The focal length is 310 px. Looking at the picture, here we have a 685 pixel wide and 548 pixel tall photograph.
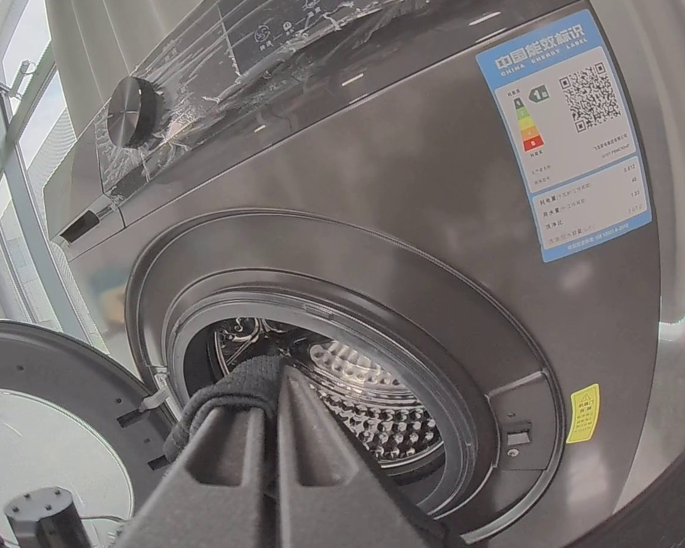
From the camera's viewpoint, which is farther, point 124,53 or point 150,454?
point 124,53

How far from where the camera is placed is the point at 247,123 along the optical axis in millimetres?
171

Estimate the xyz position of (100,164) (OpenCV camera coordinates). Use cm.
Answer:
(-23.1, -9.8, 22.6)

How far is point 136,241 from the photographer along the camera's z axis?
0.255 meters

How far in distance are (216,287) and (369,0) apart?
0.238 m

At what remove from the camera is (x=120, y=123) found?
7.22 inches

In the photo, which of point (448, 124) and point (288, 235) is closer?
point (448, 124)

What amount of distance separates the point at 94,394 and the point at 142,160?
11.81 inches

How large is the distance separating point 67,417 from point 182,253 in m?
0.280

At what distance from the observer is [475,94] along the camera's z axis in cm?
13.4

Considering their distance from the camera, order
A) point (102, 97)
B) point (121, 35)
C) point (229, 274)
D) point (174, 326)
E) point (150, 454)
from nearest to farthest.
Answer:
point (229, 274) → point (174, 326) → point (150, 454) → point (121, 35) → point (102, 97)

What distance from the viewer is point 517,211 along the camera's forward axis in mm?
155

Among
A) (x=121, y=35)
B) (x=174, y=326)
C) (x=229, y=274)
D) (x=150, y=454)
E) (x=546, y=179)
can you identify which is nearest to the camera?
(x=546, y=179)

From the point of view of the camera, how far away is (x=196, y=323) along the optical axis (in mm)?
276

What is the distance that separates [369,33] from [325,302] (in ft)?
0.562

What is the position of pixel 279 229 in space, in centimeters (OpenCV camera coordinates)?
(-4.2, -3.0, 20.7)

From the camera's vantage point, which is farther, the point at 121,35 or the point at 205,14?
the point at 121,35

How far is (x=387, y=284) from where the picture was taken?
0.665ft

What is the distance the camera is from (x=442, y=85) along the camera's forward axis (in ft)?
0.447

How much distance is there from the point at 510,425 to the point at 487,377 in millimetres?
51

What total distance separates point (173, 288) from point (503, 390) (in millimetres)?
290

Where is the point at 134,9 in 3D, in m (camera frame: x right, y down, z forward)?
(-0.624, -0.823, 0.595)

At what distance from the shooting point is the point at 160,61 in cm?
17.1
